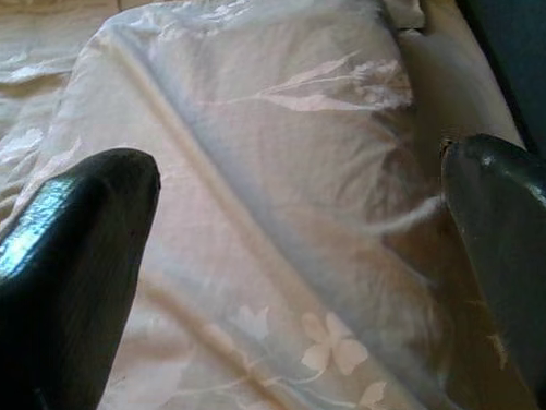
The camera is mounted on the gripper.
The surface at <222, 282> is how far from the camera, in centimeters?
About 27.6 cm.
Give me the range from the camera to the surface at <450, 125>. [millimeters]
About 481 mm.
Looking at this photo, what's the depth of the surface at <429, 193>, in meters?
About 0.323 m.
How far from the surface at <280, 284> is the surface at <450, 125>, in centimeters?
About 32.5 cm.
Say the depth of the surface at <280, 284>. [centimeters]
About 26.0 cm.
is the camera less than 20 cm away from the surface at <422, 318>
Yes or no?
No.
